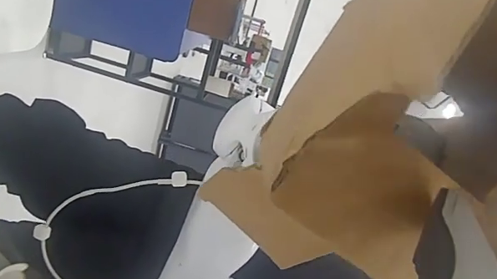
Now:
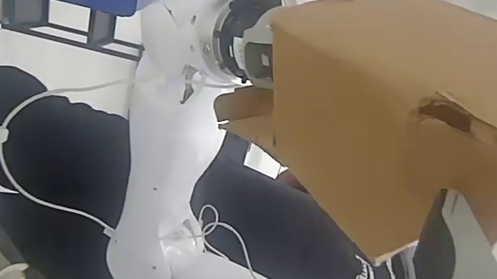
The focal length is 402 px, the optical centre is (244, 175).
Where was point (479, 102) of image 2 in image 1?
moved
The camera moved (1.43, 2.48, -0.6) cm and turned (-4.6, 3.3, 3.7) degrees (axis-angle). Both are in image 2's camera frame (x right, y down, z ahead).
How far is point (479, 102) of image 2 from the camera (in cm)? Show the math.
Match in image 1: it moved, so can't triangulate
Estimated depth ≈ 11.3 cm
